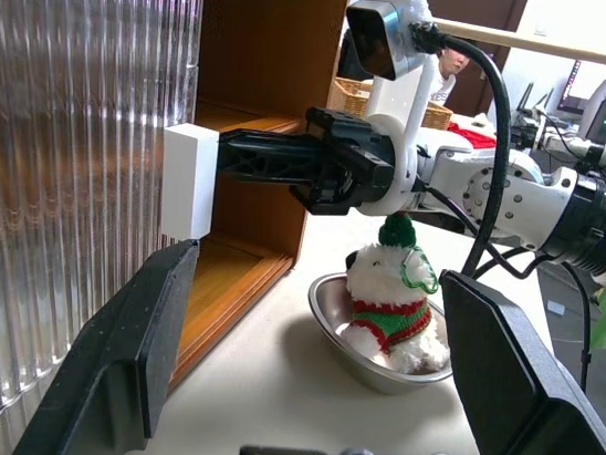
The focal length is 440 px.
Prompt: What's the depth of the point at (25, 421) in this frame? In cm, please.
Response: 16.8 centimeters

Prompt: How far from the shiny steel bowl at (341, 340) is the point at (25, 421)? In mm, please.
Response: 216 millimeters

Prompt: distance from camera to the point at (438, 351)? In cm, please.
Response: 36.1 centimeters

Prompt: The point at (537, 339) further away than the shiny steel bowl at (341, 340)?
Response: No

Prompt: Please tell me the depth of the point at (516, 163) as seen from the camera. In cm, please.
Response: 28.5 centimeters

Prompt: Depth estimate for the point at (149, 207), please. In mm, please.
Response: 204 millimeters

